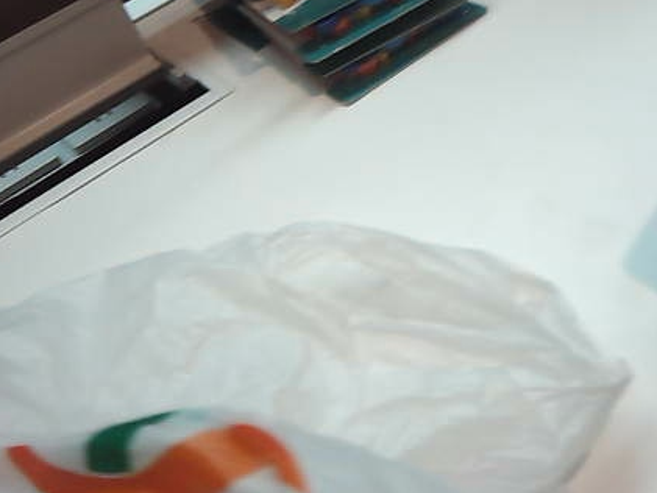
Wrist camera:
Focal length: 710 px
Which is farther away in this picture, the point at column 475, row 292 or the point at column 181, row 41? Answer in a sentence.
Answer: The point at column 181, row 41 is further away.
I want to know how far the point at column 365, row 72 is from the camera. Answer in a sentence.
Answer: That's 18.3 in.
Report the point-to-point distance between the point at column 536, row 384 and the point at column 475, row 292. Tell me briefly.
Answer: About 2.4 in, straight-line.
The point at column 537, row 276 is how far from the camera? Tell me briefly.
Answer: 12.8 in, roughly.
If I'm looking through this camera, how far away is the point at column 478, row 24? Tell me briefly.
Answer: Around 18.8 in.
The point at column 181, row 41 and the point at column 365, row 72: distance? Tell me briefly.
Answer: About 6.7 in, straight-line.
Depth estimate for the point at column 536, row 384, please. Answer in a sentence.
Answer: It's about 9.8 in away.
